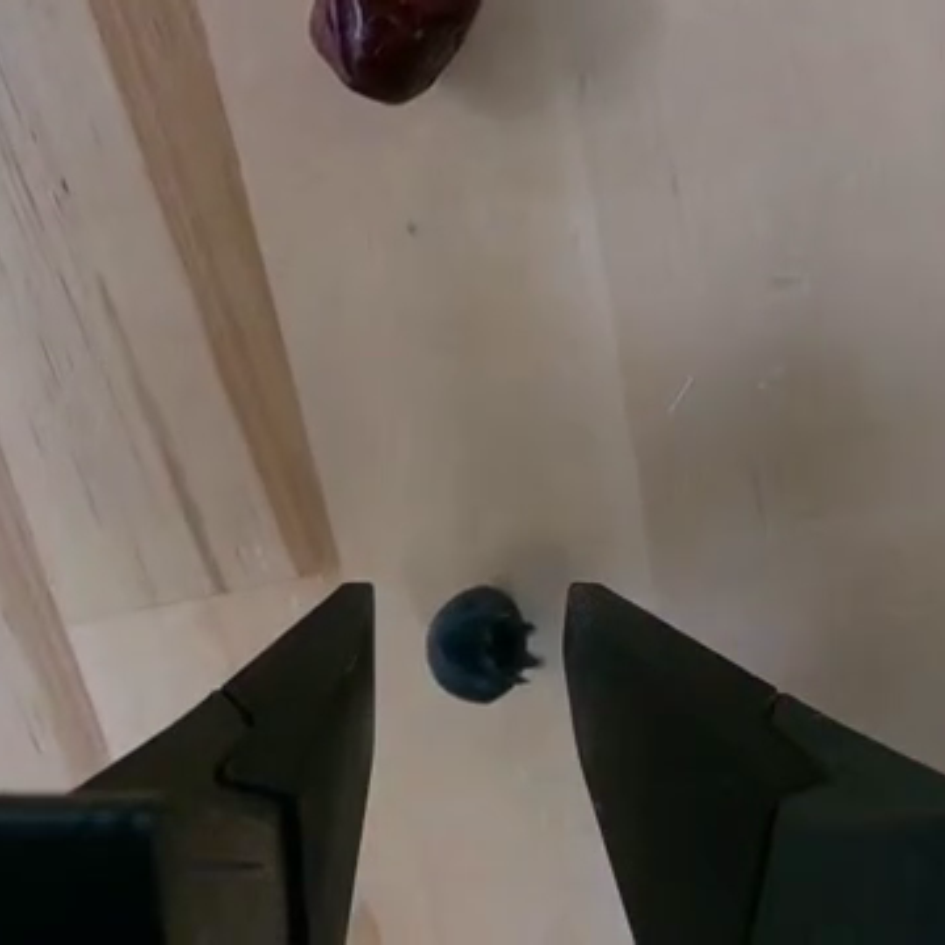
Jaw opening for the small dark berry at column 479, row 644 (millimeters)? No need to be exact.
15mm

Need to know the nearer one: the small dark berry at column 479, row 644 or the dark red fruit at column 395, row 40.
the dark red fruit

